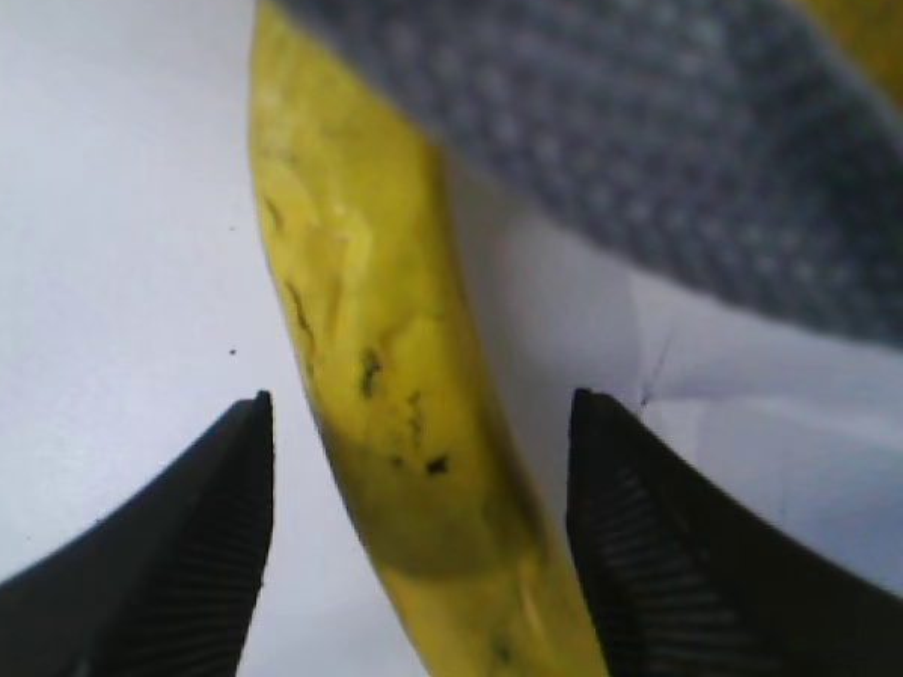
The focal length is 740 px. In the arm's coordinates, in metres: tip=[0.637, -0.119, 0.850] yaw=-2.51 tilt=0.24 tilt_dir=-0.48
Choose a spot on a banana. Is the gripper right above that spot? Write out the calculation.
Banana: at (391, 407)
Spot straight below the gripper: (416, 443)
Offset right in the image ≈ -0.003 m
Offset up in the image ≈ 0.010 m
Image right, in the arm's axes = (cos(yaw), sin(yaw)) = (cos(-2.51), sin(-2.51)) = (-0.807, -0.590)
Image up, in the arm's axes = (-sin(yaw), cos(yaw)) = (0.590, -0.807)
Move = offset right × image right + offset up × image up = -0.003 × (-0.807, -0.590) + 0.010 × (0.590, -0.807) = (0.008, -0.006) m
Target = tip + move = (0.637, -0.119) + (0.008, -0.006) = (0.645, -0.125) m
Distance to move = √(0.008² + (-0.006)²) = 0.010 m
Lined up (within 0.02 m)? 0.010 < 0.02, so yes
